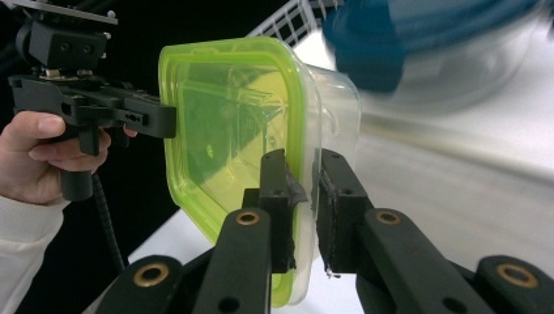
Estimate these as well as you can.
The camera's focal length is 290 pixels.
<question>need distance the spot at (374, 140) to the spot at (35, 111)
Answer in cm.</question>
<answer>Roughly 43.6 cm.</answer>
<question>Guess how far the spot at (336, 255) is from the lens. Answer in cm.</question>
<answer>Roughly 7.6 cm.</answer>
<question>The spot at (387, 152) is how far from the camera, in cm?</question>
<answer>Roughly 45.0 cm.</answer>
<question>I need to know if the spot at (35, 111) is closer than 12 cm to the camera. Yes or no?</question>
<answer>No.</answer>
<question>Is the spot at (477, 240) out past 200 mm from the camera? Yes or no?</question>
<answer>Yes.</answer>
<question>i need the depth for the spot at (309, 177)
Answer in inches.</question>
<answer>Roughly 3.8 in.</answer>
